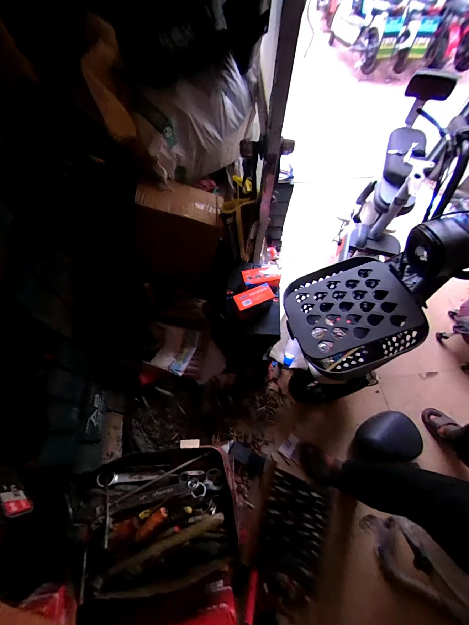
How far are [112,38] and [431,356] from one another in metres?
1.855

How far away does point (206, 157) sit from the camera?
3.161 feet

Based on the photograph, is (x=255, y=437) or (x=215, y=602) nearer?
(x=215, y=602)

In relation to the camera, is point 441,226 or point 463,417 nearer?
point 441,226

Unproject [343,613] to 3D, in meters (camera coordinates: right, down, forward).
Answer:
(0.408, 1.133, 0.967)

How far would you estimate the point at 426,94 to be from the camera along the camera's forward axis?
4.001ft

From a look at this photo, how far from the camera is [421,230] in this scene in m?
0.582

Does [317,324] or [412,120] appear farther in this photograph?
[412,120]

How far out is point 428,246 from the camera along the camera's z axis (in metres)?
0.572

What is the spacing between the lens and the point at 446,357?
1.402m

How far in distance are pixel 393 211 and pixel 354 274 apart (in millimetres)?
616

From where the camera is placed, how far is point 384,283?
680 mm

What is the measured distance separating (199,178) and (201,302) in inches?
20.13

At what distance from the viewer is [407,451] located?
42.58 inches

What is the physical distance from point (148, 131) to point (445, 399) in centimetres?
172.8

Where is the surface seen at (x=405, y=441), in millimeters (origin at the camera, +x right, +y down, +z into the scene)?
(737, 554, 1109)

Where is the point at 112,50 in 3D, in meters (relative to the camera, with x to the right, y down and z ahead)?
(-0.308, -0.665, 0.653)

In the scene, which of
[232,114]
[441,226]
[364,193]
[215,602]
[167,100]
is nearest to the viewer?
[441,226]

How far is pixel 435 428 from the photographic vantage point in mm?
1192

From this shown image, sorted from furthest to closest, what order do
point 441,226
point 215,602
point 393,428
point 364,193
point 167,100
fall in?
1. point 364,193
2. point 393,428
3. point 167,100
4. point 215,602
5. point 441,226

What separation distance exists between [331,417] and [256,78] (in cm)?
143.7

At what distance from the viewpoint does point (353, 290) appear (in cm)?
69.3

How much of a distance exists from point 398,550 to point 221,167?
65.81 inches
